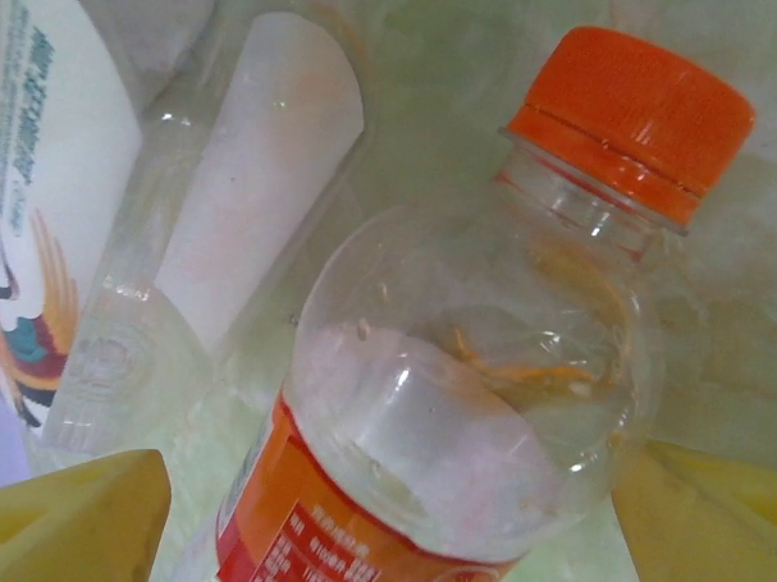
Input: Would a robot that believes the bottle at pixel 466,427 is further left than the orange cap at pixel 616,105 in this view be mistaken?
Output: No
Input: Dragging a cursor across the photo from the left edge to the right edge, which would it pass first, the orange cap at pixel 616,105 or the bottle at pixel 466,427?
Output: The bottle
